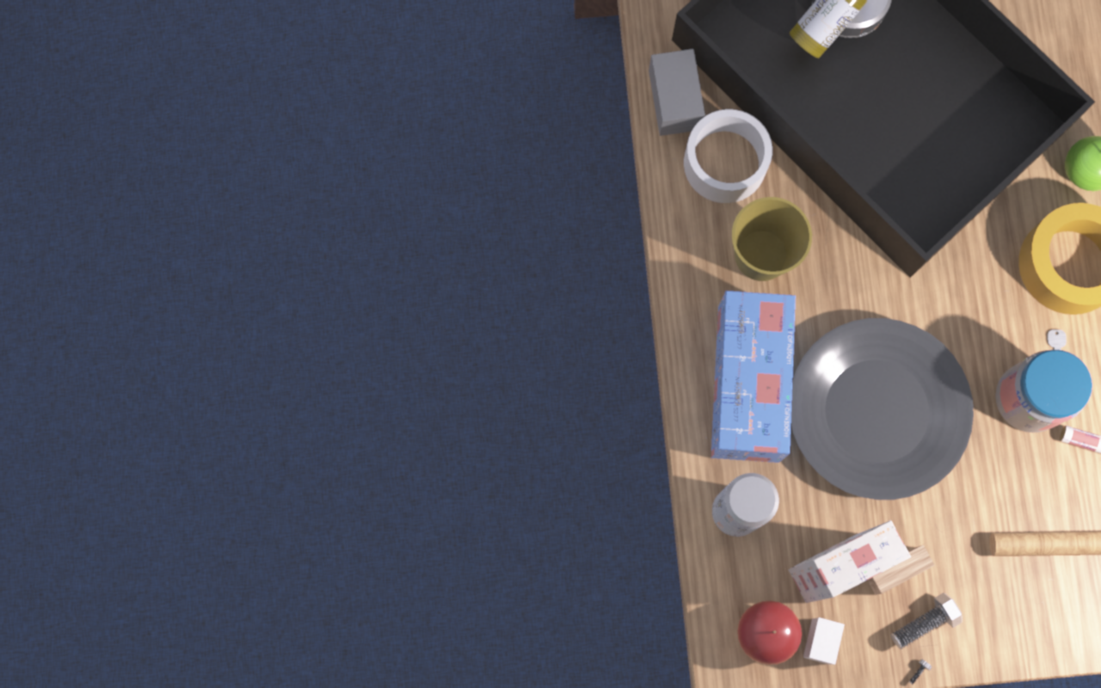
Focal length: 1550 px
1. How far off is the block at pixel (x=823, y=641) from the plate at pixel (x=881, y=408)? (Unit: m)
0.26
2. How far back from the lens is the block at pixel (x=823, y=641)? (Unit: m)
1.58
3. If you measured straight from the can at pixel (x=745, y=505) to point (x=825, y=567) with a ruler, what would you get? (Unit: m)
0.10
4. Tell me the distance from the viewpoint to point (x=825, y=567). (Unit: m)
1.48
